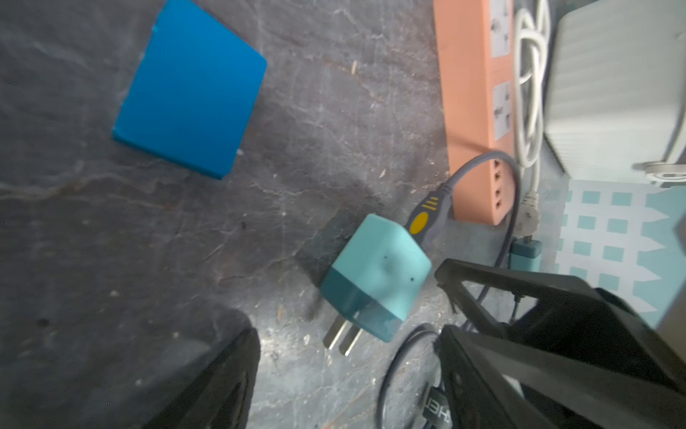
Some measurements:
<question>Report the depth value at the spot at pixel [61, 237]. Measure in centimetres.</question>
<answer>Around 6.0 centimeters.</answer>
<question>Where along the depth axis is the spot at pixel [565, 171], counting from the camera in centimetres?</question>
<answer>It's about 48.2 centimeters away.</answer>
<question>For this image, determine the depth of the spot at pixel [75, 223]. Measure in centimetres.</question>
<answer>Maybe 6.1 centimeters.</answer>
